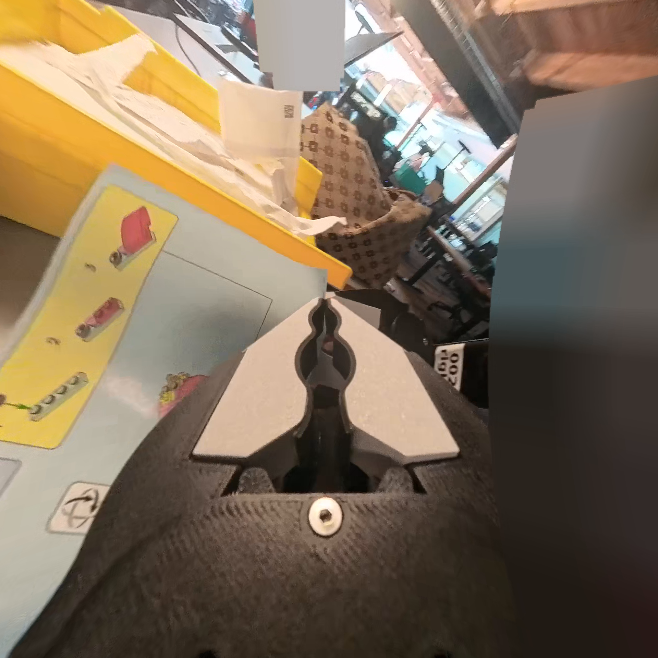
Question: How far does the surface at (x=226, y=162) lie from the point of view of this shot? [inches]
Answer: approx. 11.7 in

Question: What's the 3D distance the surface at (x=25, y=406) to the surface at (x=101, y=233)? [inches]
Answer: approx. 3.2 in

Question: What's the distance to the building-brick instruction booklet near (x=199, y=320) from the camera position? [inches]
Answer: approx. 5.1 in

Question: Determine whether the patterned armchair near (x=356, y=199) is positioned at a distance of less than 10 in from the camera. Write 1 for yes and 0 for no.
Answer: 0

